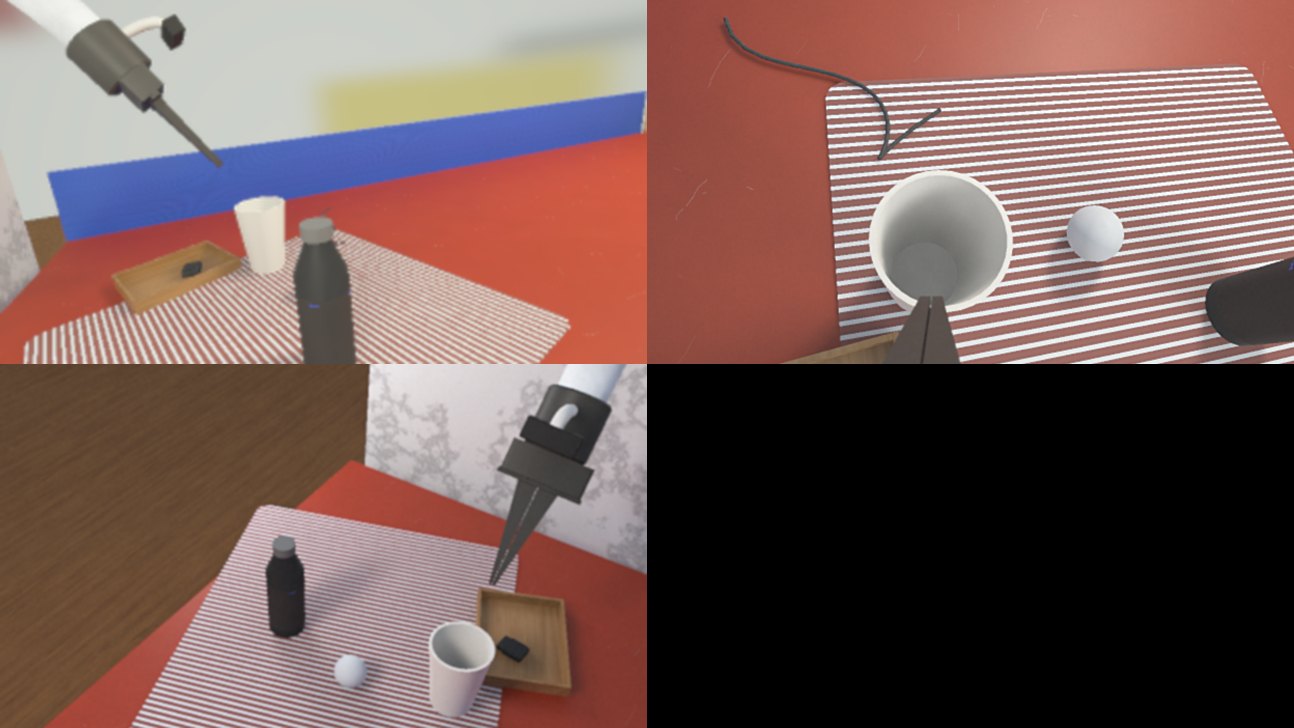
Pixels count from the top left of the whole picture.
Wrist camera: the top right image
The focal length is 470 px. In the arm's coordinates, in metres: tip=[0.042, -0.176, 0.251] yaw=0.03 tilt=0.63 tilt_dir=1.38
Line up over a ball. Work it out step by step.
Ball: at (1095, 233)
Going straight down, the gripper lands at: (904, 343)
Gap right in the image: about 0.132 m
Gap up in the image: about 0.073 m
Image right, in the arm's axes = (cos(yaw), sin(yaw)) = (cos(0.03), sin(0.03)) = (1.000, 0.030)
Image up, in the arm's axes = (-sin(yaw), cos(yaw)) = (-0.030, 1.000)
Move = gap right * image right + gap up * image up = 0.132 * (1.000, 0.030) + 0.073 * (-0.030, 1.000) = (0.130, 0.077) m
New position = tip + move = (0.042, -0.176) + (0.130, 0.077) = (0.172, -0.099) m
Length of the move = sqrt(0.130^2 + 0.077^2) = 0.151 m
Lined up before the move (within 0.02 m)? 0.151 >= 0.02, so no
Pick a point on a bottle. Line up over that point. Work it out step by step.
Bottle: at (1282, 300)
Going straight down, the gripper lands at: (904, 343)
Gap right in the image: about 0.239 m
Gap up in the image: about 0.023 m
Image right, in the arm's axes = (cos(yaw), sin(yaw)) = (cos(0.03), sin(0.03)) = (1.000, 0.030)
Image up, in the arm's axes = (-sin(yaw), cos(yaw)) = (-0.030, 1.000)
Move = gap right * image right + gap up * image up = 0.239 * (1.000, 0.030) + 0.023 * (-0.030, 1.000) = (0.238, 0.030) m
New position = tip + move = (0.042, -0.176) + (0.238, 0.030) = (0.280, -0.146) m
Length of the move = sqrt(0.238^2 + 0.030^2) = 0.240 m
Lined up before the move (within 0.02 m)? 0.240 >= 0.02, so no
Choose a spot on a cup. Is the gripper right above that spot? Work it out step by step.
Cup: at (940, 239)
Going straight down, the gripper lands at: (904, 343)
Gap right in the image: about 0.022 m
Gap up in the image: about 0.069 m
Image right, in the arm's axes = (cos(yaw), sin(yaw)) = (cos(0.03), sin(0.03)) = (1.000, 0.030)
Image up, in the arm's axes = (-sin(yaw), cos(yaw)) = (-0.030, 1.000)
Move = gap right * image right + gap up * image up = 0.022 * (1.000, 0.030) + 0.069 * (-0.030, 1.000) = (0.020, 0.070) m
New position = tip + move = (0.042, -0.176) + (0.020, 0.070) = (0.062, -0.106) m
Length of the move = sqrt(0.020^2 + 0.070^2) = 0.073 m
Lined up (within 0.02 m)? 0.073 >= 0.02, so no
